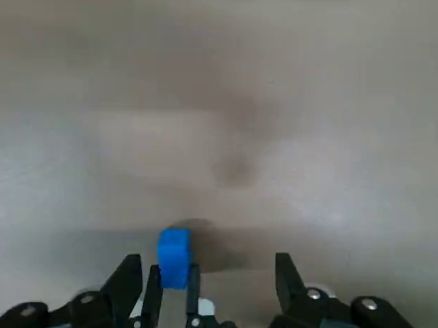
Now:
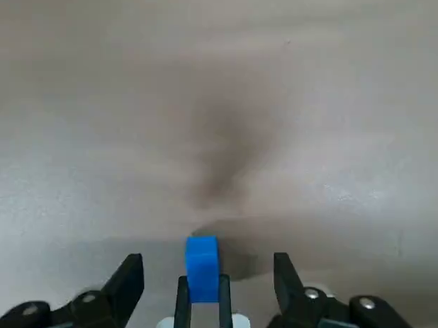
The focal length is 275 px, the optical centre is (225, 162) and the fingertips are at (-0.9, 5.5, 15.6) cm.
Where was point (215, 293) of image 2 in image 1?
[184, 280]
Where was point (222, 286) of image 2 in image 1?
[192, 275]
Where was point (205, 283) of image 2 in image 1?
[176, 272]
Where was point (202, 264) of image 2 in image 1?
[174, 255]
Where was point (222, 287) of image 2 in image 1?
[193, 276]
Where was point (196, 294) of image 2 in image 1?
[167, 281]
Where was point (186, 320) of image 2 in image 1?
[156, 305]
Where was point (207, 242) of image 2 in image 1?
[179, 235]
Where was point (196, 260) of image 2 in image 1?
[169, 251]
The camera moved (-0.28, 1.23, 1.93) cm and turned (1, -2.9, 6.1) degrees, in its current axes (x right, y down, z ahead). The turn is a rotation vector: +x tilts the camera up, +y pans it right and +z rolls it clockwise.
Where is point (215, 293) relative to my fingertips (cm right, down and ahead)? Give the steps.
Match in image 1: (184, 280)
Lens distortion: small
With the camera's turn undone = (184, 280) rotated by (-1, 2.9, -6.1) degrees = (211, 288)
Disparity in y = 288 - 293 = -5 px, too small to triangulate
Estimated depth ≈ 15.5 cm
Right of the camera = (x - centre x) × depth / focal length = (215 - 225) × 15.5 / 275 = -0.6 cm
Down from the camera = (y - centre y) × depth / focal length = (293 - 162) × 15.5 / 275 = 7.4 cm
From the fingertips = (right, down, depth) - fingertips = (-0.6, 7.4, 15.5) - (-0.9, 5.5, 15.6) = (0.3, 1.9, -0.1) cm
If I closed now, would that point be between the fingertips? no
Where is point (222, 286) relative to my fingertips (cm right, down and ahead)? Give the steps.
Match in image 1: (192, 275)
Lens distortion: small
With the camera's turn undone = (192, 275) rotated by (-1, 2.9, -6.1) degrees = (218, 282)
Disparity in x = 218 - 222 = -4 px, too small to triangulate
Estimated depth ≈ 15.6 cm
Right of the camera = (x - centre x) × depth / focal length = (222 - 225) × 15.6 / 275 = -0.2 cm
Down from the camera = (y - centre y) × depth / focal length = (286 - 162) × 15.6 / 275 = 7.0 cm
From the fingertips = (right, down, depth) - fingertips = (-0.2, 7.0, 15.6) - (-0.9, 5.5, 15.6) = (0.7, 1.5, 0.0) cm
If I closed now, would that point be between the fingertips? maybe
